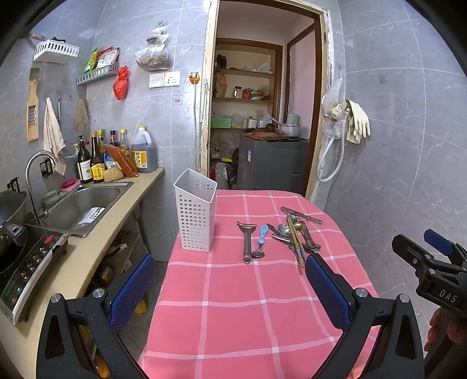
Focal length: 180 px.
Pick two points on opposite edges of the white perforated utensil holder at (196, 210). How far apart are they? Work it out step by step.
True span ≈ 19.4 cm
Edge pixels: (191, 250), (196, 171)
Span in pixels = √((196 − 191)² + (250 − 171)²) = 79 px
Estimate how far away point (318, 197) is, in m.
1.120
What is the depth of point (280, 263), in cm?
37.7
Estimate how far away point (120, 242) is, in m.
0.856
